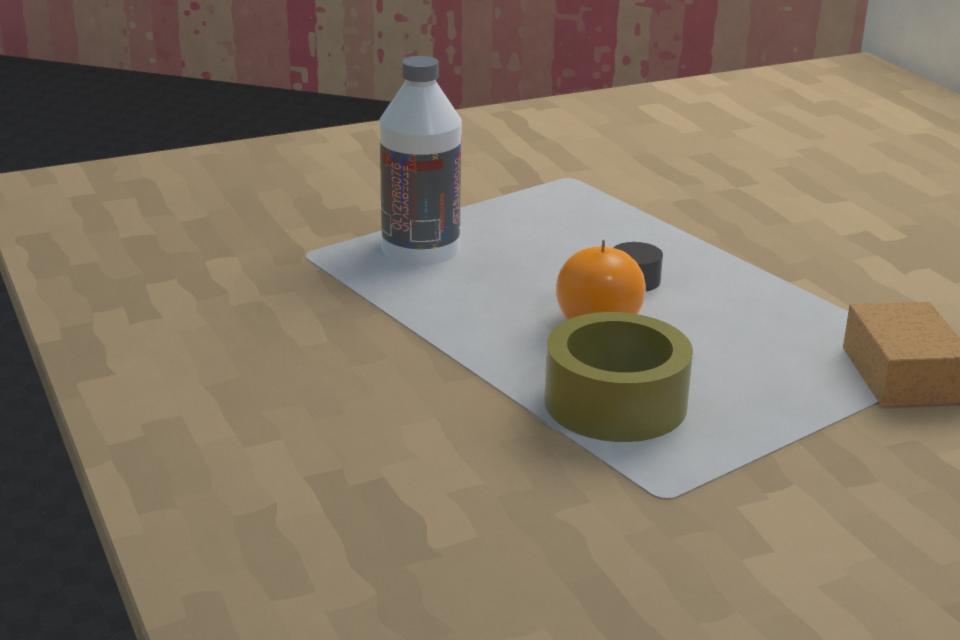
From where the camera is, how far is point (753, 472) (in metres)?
0.98

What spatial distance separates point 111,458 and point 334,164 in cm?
54.7

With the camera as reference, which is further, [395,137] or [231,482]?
[395,137]

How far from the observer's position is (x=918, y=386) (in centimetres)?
105.1

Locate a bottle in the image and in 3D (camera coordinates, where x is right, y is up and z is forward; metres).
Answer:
(420, 169), at (-0.050, 0.126, 1.211)

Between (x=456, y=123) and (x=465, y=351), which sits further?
(x=456, y=123)

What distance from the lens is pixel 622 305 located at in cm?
111.6

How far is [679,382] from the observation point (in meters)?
1.01

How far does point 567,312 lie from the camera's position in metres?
1.13

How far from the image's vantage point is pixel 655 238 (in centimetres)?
131.0

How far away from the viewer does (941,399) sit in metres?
1.06

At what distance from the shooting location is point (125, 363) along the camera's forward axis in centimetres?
109.8

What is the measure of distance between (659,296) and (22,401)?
1.91 meters

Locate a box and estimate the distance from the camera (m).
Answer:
[904,353], 1.047 m

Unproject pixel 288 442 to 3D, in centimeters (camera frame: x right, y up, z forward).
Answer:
(-13.4, -8.5, 100.5)

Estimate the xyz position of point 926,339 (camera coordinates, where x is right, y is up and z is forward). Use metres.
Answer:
(0.330, -0.014, 1.066)

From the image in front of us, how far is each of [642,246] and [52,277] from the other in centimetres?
50.2

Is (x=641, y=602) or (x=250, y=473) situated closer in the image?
(x=641, y=602)

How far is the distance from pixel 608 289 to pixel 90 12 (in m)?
3.77
